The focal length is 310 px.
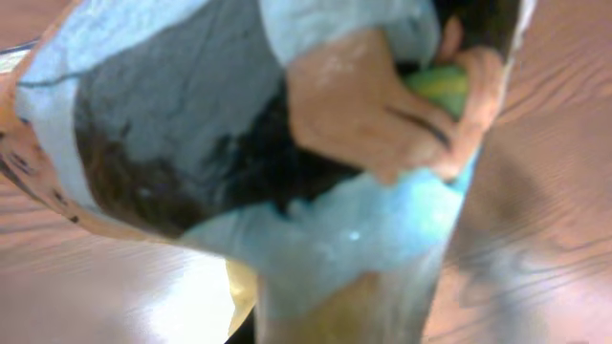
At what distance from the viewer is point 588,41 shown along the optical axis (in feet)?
1.482

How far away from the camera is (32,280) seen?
24.1 centimetres

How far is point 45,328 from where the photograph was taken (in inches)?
9.70

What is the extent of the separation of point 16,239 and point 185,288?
0.132 meters

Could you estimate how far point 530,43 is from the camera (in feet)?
1.346

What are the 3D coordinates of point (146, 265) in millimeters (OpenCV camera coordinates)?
(-141, 81, 269)

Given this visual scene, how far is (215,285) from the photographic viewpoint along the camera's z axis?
0.953 ft

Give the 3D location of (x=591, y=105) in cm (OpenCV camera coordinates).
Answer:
(42.7, -10.1, 46.5)

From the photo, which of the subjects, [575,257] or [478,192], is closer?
[478,192]

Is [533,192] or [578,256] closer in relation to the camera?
[533,192]

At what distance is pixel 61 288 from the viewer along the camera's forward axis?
248 millimetres

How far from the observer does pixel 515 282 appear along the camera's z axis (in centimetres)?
43.5

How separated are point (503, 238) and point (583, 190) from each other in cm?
17.8

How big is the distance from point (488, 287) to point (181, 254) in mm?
392

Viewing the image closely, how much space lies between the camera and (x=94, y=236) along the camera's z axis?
25.3 centimetres

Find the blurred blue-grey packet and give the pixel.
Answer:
(286, 163)

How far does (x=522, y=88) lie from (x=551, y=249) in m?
0.244

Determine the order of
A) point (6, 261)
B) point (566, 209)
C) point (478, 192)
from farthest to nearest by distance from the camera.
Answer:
point (566, 209) → point (478, 192) → point (6, 261)
